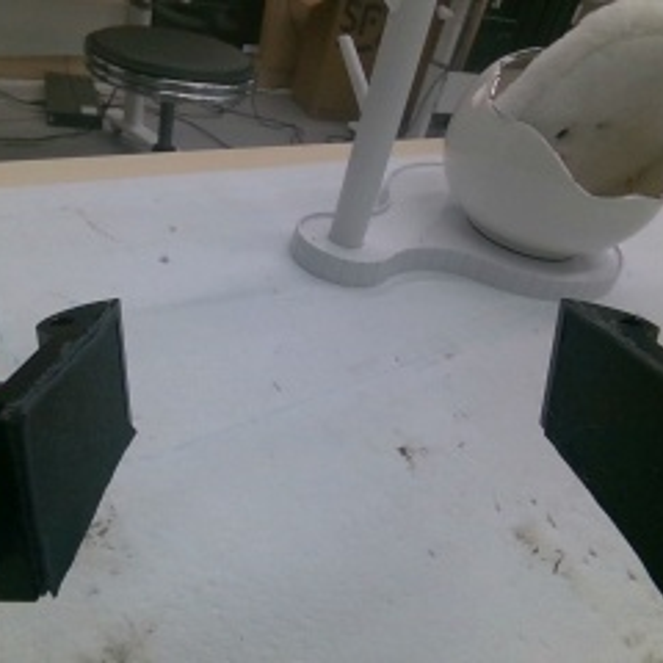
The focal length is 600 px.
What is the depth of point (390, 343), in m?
0.290
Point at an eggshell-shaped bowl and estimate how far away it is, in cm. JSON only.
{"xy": [531, 208], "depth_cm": 33.2}
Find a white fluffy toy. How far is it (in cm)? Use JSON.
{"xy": [611, 92], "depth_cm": 31.5}
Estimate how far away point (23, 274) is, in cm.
27.1
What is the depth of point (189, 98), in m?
1.040
